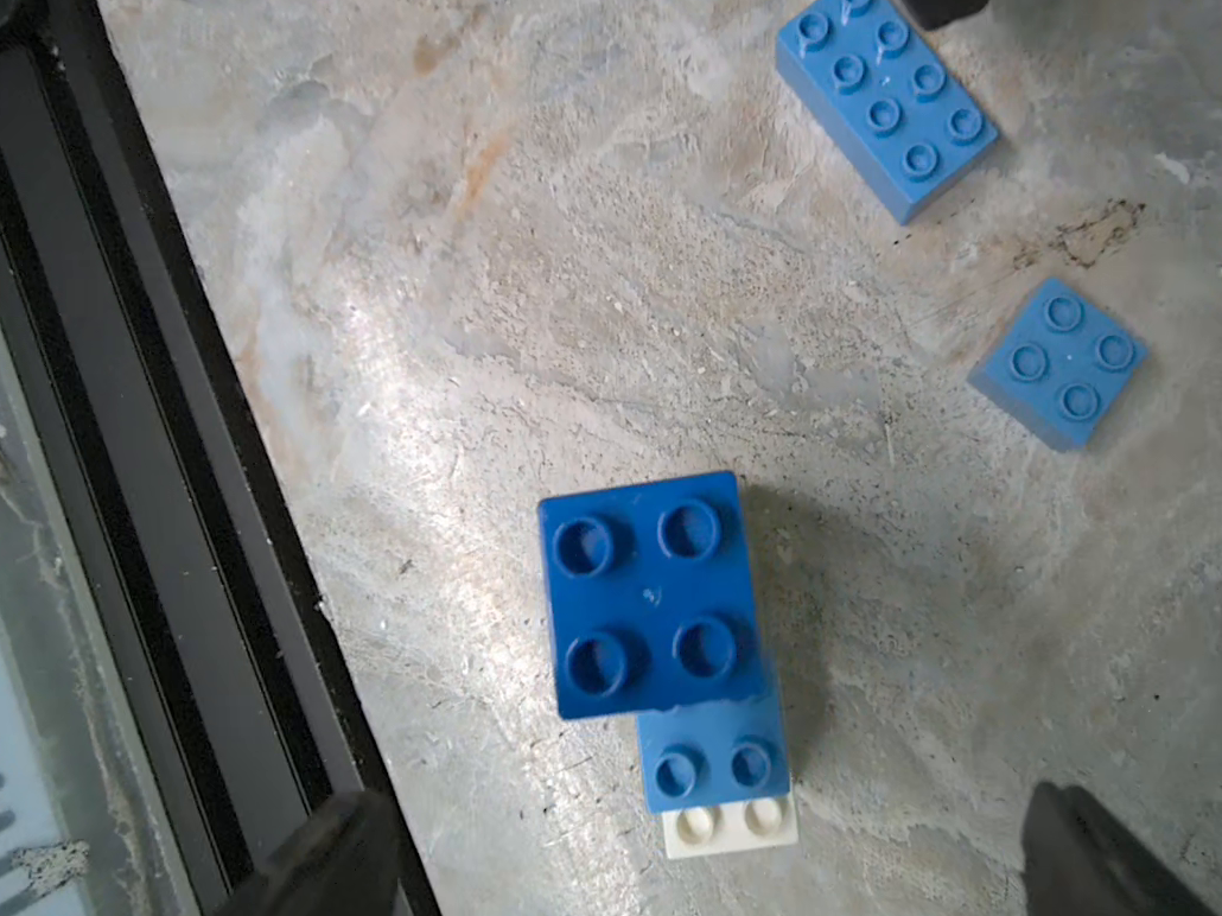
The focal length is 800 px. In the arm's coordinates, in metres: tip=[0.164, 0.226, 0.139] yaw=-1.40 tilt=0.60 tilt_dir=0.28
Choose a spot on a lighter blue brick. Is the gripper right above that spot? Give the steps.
Lighter blue brick: at (710, 763)
Where the gripper would land: (733, 634)
Offset right in the image ≈ -0.003 m
Offset up in the image ≈ -0.018 m
Image right, in the arm's axes = (cos(yaw), sin(yaw)) = (cos(-1.40), sin(-1.40)) = (0.170, -0.985)
Image up, in the arm's axes = (-sin(yaw), cos(yaw)) = (0.985, 0.170)
Move = offset right × image right + offset up × image up = -0.003 × (0.170, -0.985) + (-0.018) × (0.985, 0.170) = (-0.018, 0.000) m
Target = tip + move = (0.164, 0.226) + (-0.018, 0.000) = (0.146, 0.226) m
Distance to move = √((-0.018)² + 0.000²) = 0.018 m
Lined up (within 0.02 m)? 0.018 < 0.02, so yes
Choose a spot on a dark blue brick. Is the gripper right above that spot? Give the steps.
Dark blue brick: at (650, 598)
Where the gripper would land: (733, 634)
Offset right in the image ≈ -0.009 m
Offset up in the image ≈ 0.022 m
Image right, in the arm's axes = (cos(yaw), sin(yaw)) = (cos(-1.40), sin(-1.40)) = (0.170, -0.985)
Image up, in the arm's axes = (-sin(yaw), cos(yaw)) = (0.985, 0.170)
Move = offset right × image right + offset up × image up = -0.009 × (0.170, -0.985) + 0.022 × (0.985, 0.170) = (0.020, 0.013) m
Target = tip + move = (0.164, 0.226) + (0.020, 0.013) = (0.184, 0.239) m
Distance to move = √(0.020² + 0.013²) = 0.024 m
Lined up (within 0.02 m)? 0.024 ≥ 0.02, so no
